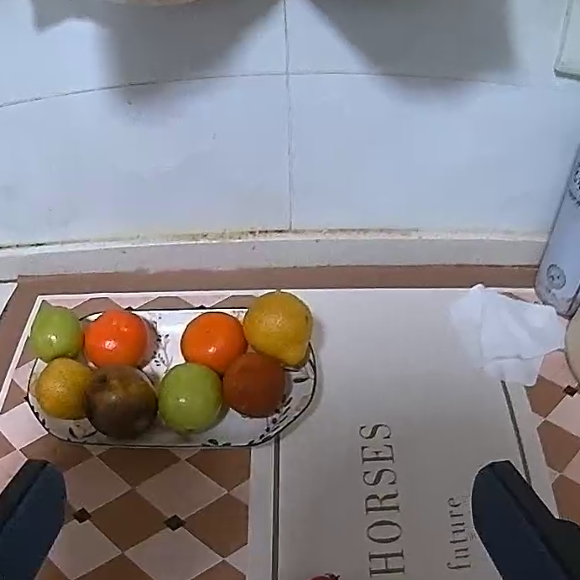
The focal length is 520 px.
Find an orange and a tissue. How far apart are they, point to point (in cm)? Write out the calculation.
Orange: pixel (118, 337), depth ≈ 47.0 cm
Tissue: pixel (505, 334), depth ≈ 50.3 cm
Offset across the image ≈ 38.8 cm
Depth offset = 50.3 - 47.0 = 3.3 cm
Total distance = sqrt(offset across the image^2 + depth offset^2) = sqrt(38.8^2 + 3.3^2) = 38.9 cm
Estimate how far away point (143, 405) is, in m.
0.418
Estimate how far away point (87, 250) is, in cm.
58.0
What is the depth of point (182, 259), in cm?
59.2
